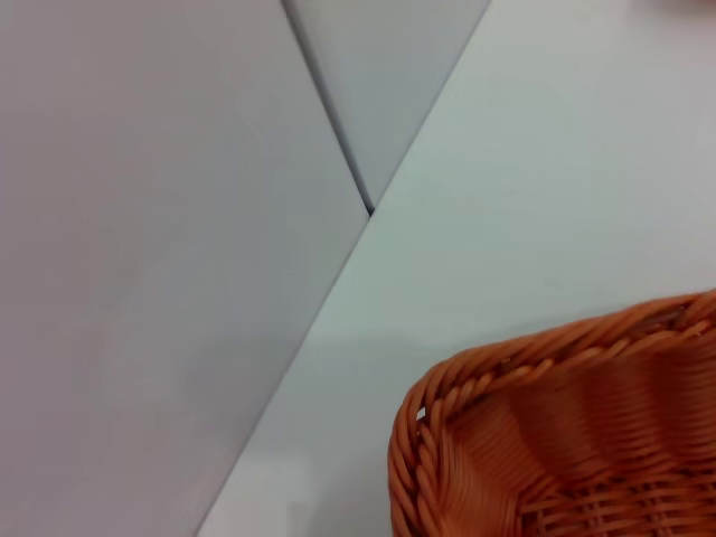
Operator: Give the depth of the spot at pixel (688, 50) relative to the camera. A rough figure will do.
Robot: 39 centimetres
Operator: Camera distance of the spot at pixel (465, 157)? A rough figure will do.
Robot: 39 centimetres
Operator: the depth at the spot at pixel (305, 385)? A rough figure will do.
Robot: 35 centimetres
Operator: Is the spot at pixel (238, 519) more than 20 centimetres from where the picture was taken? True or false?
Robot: true
